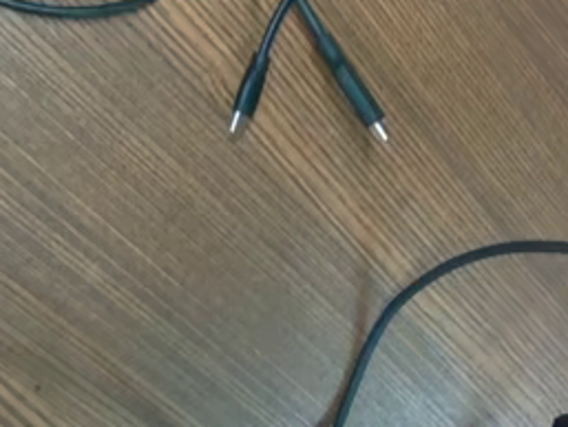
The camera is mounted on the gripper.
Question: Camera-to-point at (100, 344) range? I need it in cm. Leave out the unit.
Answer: 25.1

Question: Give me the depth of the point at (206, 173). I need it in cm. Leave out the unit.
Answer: 25.0

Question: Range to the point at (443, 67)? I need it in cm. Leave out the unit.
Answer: 27.1

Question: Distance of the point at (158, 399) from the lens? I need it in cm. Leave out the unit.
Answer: 26.3

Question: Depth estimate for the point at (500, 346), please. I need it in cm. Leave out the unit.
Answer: 30.6

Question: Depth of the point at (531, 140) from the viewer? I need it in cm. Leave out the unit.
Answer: 29.0

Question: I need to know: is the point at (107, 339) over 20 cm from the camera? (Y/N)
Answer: Y

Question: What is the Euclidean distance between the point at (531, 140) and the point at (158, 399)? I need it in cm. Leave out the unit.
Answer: 17.4

